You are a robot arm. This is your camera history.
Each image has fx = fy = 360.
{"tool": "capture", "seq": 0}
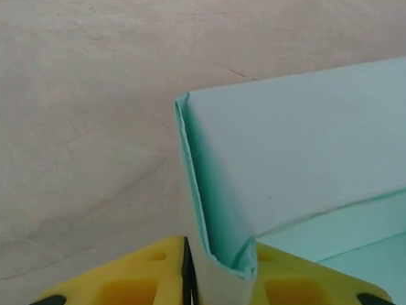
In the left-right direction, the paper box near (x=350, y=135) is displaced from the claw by 2.7 centimeters to the right.
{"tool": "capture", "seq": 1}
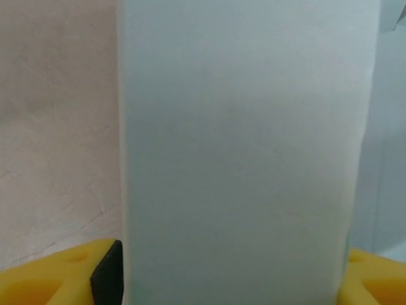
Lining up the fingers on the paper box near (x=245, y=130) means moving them 0.5 centimeters to the right and 4.5 centimeters up.
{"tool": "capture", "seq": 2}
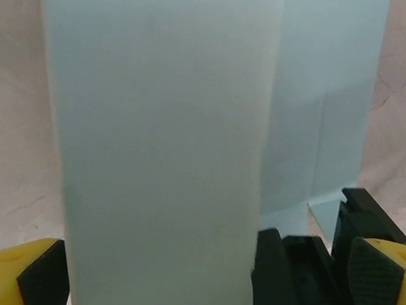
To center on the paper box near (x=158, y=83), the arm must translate left.
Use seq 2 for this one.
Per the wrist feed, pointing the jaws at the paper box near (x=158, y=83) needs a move up.
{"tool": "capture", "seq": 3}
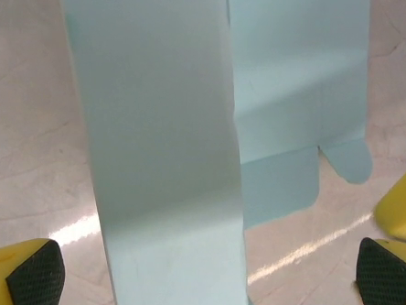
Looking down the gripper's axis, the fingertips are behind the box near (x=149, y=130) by 1.1 centimeters.
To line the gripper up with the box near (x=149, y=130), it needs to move 1.5 centimeters to the left.
